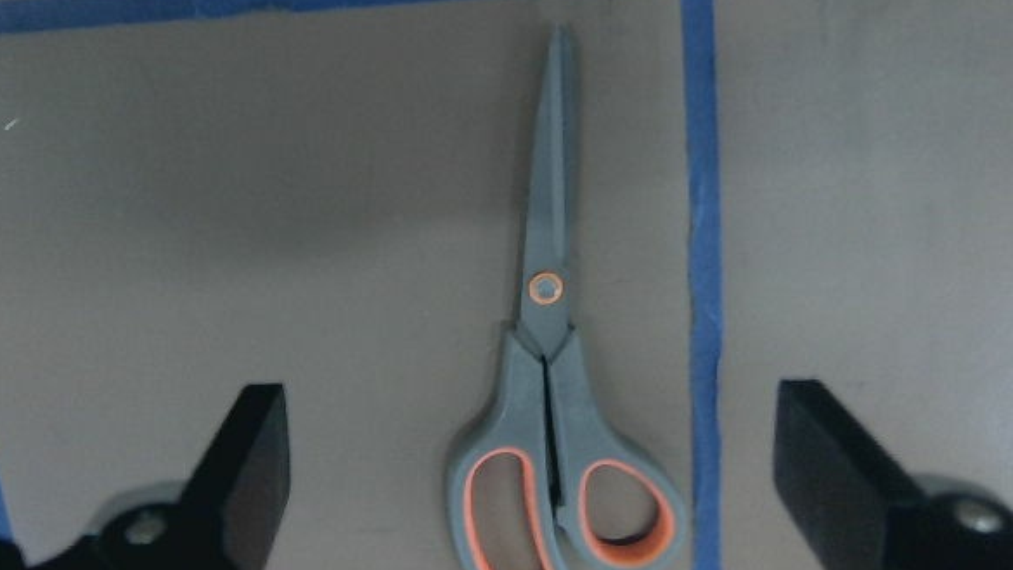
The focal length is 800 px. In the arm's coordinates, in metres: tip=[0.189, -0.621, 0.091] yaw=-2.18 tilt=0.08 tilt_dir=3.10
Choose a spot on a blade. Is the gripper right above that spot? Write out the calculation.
Blade: at (546, 317)
Spot straight below the gripper: (489, 302)
Offset right in the image ≈ 0.018 m
Offset up in the image ≈ -0.003 m
Image right, in the arm's axes = (cos(yaw), sin(yaw)) = (cos(-2.18), sin(-2.18)) = (-0.572, -0.820)
Image up, in the arm's axes = (-sin(yaw), cos(yaw)) = (0.820, -0.572)
Move = offset right · image right + offset up · image up = 0.018 · (-0.572, -0.820) + (-0.003) · (0.820, -0.572) = (-0.013, -0.013) m
Goal = tip + move = (0.189, -0.621) + (-0.013, -0.013) = (0.176, -0.634) m
Length of the move = √((-0.013)² + (-0.013)²) = 0.018 m
Lined up (within 0.02 m)? 0.018 < 0.02, so yes
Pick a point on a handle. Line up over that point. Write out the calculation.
Handle: at (587, 447)
Spot straight below the gripper: (489, 302)
Offset right in the image ≈ 0.032 m
Offset up in the image ≈ -0.047 m
Image right, in the arm's axes = (cos(yaw), sin(yaw)) = (cos(-2.18), sin(-2.18)) = (-0.572, -0.820)
Image up, in the arm's axes = (-sin(yaw), cos(yaw)) = (0.820, -0.572)
Move = offset right · image right + offset up · image up = 0.032 · (-0.572, -0.820) + (-0.047) · (0.820, -0.572) = (-0.057, 0.001) m
Goal = tip + move = (0.189, -0.621) + (-0.057, 0.001) = (0.132, -0.620) m
Length of the move = √((-0.057)² + 0.001²) = 0.057 m
Lined up before the move (within 0.02 m)? 0.057 ≥ 0.02, so no
